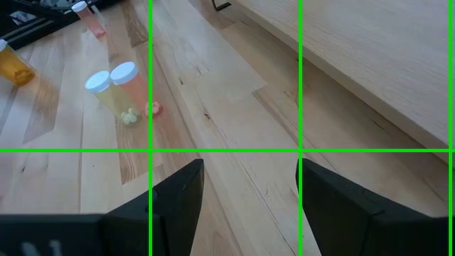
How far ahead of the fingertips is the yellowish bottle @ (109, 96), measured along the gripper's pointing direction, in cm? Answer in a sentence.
Projected onto the approach axis, the distance from the fingertips to the yellowish bottle @ (109, 96) comes to 13.8 centimeters.

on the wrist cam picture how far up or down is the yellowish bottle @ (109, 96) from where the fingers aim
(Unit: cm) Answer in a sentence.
The gripper's vertical error to the yellowish bottle @ (109, 96), expressed in its own frame, is 0.3 centimeters up.

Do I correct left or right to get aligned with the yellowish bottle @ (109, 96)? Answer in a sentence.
To line up with the yellowish bottle @ (109, 96), the gripper must shift left.

